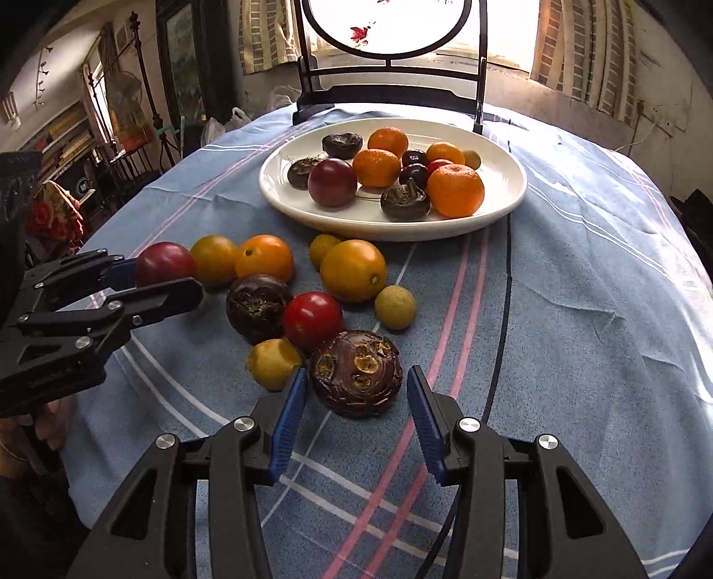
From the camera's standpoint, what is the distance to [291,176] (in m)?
0.24

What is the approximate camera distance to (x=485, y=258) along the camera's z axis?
0.18m

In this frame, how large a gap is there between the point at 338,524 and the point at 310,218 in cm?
17.2

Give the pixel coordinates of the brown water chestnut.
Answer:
[357, 372]

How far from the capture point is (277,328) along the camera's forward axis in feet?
0.45

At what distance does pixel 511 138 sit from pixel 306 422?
0.50 meters

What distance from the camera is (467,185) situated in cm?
17.5

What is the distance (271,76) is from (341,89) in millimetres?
1037

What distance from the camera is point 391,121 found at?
0.30 meters

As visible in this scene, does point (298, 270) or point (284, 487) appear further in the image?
point (298, 270)

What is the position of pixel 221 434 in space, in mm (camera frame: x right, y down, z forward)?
(-41, 39, 68)

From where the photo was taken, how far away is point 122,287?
122 mm

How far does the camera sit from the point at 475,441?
6.7cm

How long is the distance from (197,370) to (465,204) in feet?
0.70

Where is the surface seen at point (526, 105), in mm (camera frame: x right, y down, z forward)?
(671, -788, 721)

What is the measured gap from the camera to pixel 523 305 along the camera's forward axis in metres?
0.15

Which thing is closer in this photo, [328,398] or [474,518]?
[474,518]

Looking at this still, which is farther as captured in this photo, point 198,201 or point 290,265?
point 198,201
